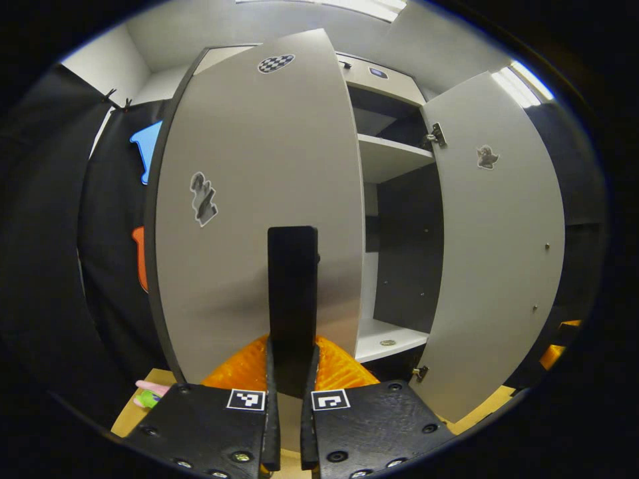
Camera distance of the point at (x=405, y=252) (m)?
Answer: 0.478 m.
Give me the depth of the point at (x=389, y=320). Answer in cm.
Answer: 51.4 cm.
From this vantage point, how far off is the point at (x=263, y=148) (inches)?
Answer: 5.7 in.
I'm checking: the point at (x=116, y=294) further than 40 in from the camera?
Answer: No.
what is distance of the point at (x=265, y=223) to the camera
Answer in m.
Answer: 0.144 m.
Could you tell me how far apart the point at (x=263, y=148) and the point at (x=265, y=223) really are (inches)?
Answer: 2.6 in.
